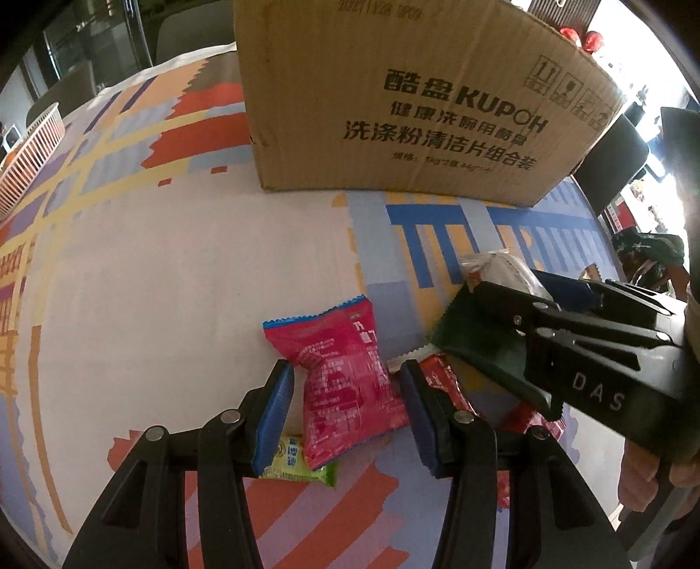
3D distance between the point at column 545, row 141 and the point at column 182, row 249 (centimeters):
25
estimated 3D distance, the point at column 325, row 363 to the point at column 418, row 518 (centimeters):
11
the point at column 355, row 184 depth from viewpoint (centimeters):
17
